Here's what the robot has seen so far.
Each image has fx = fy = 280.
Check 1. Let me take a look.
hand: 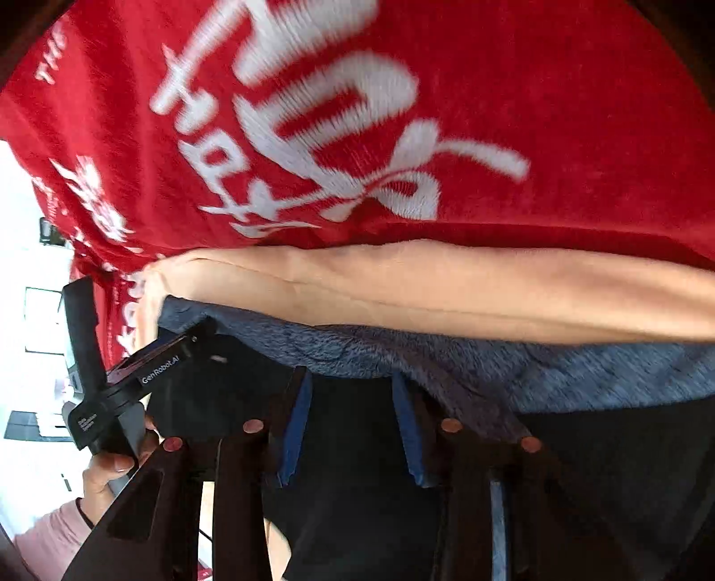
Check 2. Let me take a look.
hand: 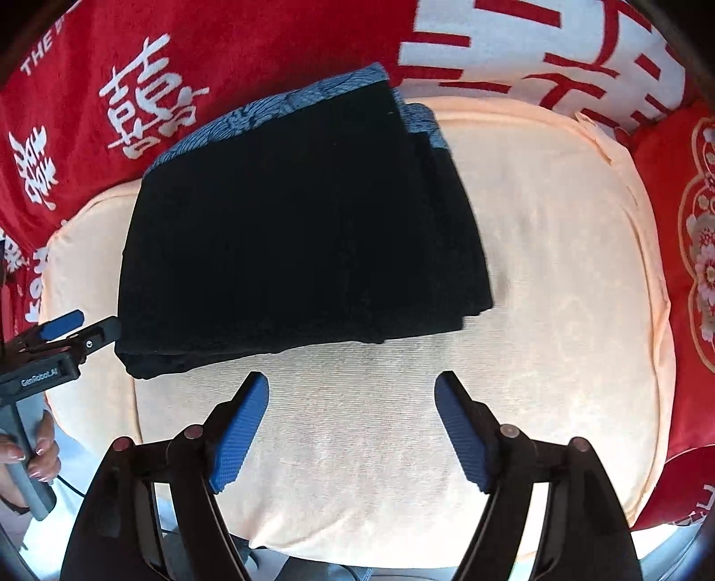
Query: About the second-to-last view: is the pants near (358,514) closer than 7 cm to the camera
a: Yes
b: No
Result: b
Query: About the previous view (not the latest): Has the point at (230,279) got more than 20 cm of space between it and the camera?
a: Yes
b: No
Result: a
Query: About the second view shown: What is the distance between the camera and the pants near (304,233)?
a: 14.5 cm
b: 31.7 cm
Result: a
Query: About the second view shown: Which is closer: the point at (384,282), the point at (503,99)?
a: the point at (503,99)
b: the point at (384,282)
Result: b
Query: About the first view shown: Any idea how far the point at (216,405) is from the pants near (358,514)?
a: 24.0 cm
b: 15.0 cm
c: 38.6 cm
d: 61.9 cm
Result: b
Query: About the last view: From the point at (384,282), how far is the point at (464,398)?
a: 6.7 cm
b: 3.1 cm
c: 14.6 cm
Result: a
